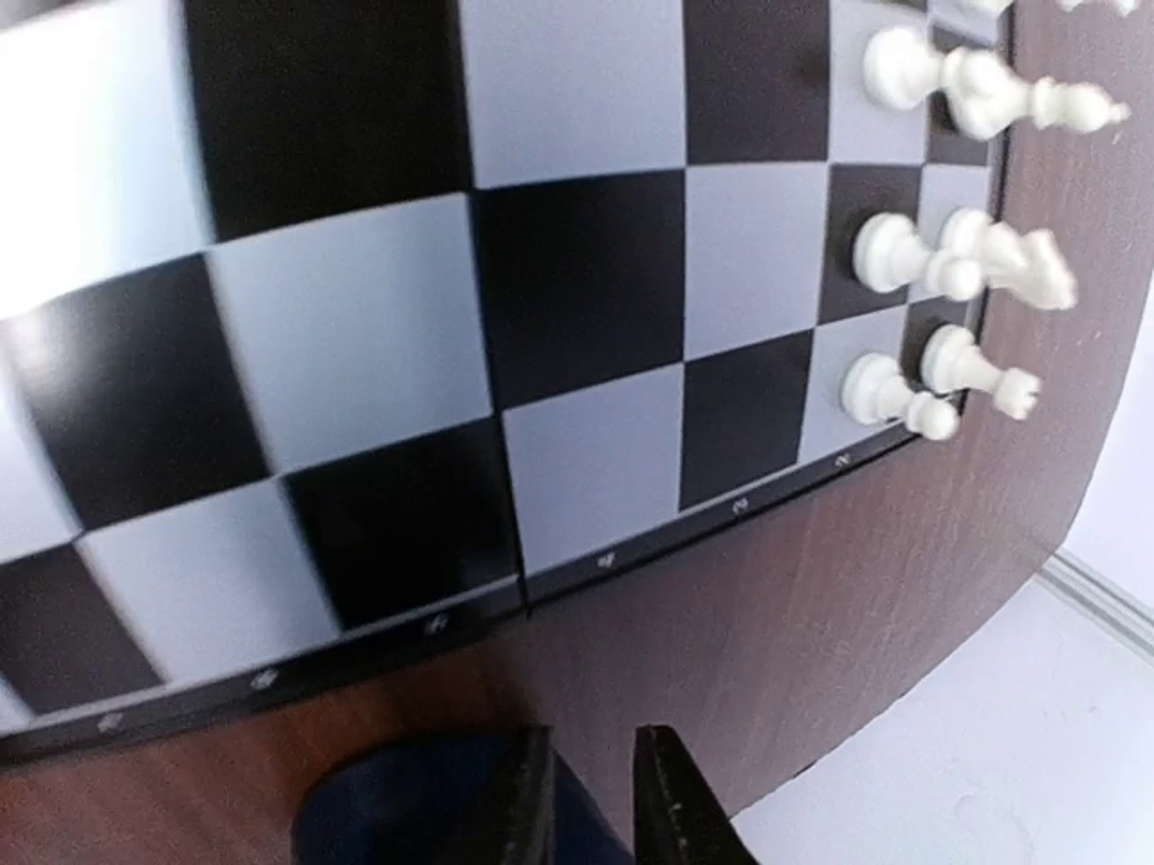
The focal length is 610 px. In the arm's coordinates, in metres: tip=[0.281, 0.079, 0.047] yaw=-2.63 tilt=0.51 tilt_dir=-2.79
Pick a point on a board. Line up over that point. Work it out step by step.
Board: pixel (419, 314)
Going straight down, the gripper lands at: (528, 654)
Offset right in the picture ≈ -0.010 m
Offset up in the picture ≈ 0.070 m
Picture right, in the arm's axes = (cos(yaw), sin(yaw)) = (cos(-2.63), sin(-2.63)) = (-0.872, -0.490)
Picture up, in the arm's axes = (-sin(yaw), cos(yaw)) = (0.490, -0.872)
Move = offset right × picture right + offset up × picture up = -0.010 × (-0.872, -0.490) + 0.070 × (0.490, -0.872) = (0.043, -0.056) m
Target = tip + move = (0.281, 0.079) + (0.043, -0.056) = (0.324, 0.023) m
Distance to move = √(0.043² + (-0.056)²) = 0.071 m
Already lined up (within 0.02 m)? 0.071 ≥ 0.02, so no
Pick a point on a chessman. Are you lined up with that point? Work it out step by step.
Chessman: pixel (970, 91)
Going straight down, the gripper lands at: (528, 654)
Offset right in the picture ≈ 0.076 m
Offset up in the picture ≈ 0.103 m
Picture right, in the arm's axes = (cos(yaw), sin(yaw)) = (cos(-2.63), sin(-2.63)) = (-0.872, -0.490)
Picture up, in the arm's axes = (-sin(yaw), cos(yaw)) = (0.490, -0.872)
Move = offset right × picture right + offset up × picture up = 0.076 × (-0.872, -0.490) + 0.103 × (0.490, -0.872) = (-0.016, -0.127) m
Target = tip + move = (0.281, 0.079) + (-0.016, -0.127) = (0.265, -0.048) m
Distance to move = √((-0.016)² + (-0.127)²) = 0.128 m
Lined up (within 0.02 m)? 0.128 ≥ 0.02, so no
